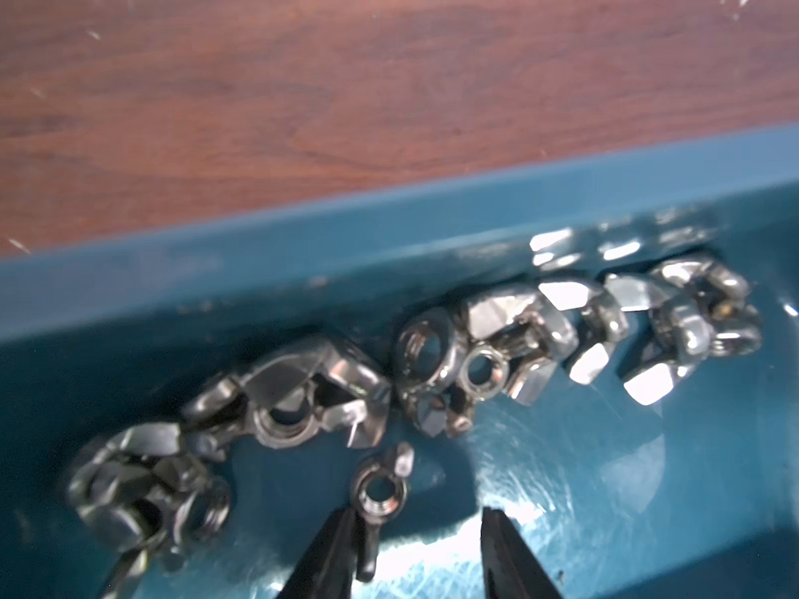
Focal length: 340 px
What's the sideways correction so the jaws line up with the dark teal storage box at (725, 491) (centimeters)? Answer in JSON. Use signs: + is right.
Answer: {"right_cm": 10.7}
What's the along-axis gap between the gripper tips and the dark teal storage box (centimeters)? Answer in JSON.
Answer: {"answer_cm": 1.7}
